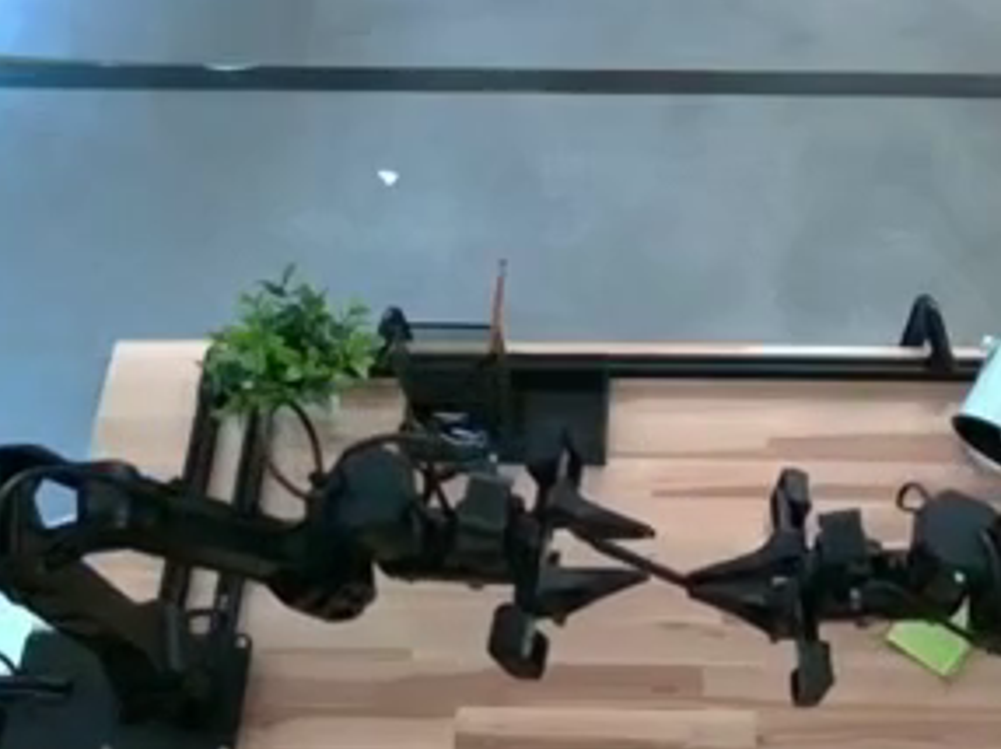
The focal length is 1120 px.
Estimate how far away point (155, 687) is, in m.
0.909
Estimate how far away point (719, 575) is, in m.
0.849
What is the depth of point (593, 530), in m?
0.837
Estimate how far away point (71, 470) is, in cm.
70.8
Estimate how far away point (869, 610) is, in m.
0.850
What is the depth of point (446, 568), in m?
0.828
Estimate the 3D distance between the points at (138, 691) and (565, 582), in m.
0.384
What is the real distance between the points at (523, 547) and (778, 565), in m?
0.195
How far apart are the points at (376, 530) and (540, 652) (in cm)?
15.1
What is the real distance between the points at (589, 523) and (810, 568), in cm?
18.2
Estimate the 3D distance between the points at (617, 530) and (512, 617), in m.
0.104
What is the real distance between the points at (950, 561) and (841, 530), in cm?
7.8
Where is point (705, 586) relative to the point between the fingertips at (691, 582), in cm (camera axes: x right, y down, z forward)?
1.0, 0.2, -0.7
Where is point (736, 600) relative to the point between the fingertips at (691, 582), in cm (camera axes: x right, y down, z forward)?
3.4, 1.3, -0.6
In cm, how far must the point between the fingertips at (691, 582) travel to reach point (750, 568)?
4.7
